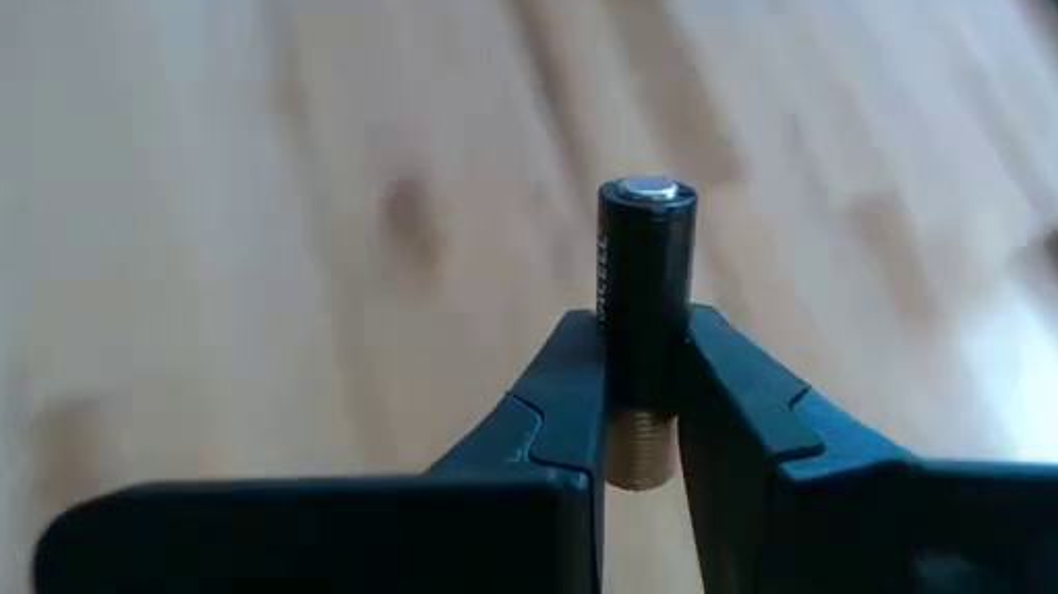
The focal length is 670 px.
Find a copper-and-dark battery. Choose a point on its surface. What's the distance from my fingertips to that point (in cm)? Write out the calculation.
Where the fingertips would meet: at (638, 334), depth ≈ 10.9 cm
Copper-and-dark battery: at (649, 203), depth ≈ 9.0 cm
Forward = object depth − fingertip depth = 9.0 − 10.9 = -1.9 cm
Right of the fingertips ≈ 0.0 cm
Down from the fingertips ≈ -2.1 cm
Total distance = √(forward² + right² + down²) = √((-1.9)² + 0.0² + (-2.1)²) = 2.8 cm
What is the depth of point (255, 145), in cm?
22.8
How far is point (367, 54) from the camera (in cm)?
25.8
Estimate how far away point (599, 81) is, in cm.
29.2
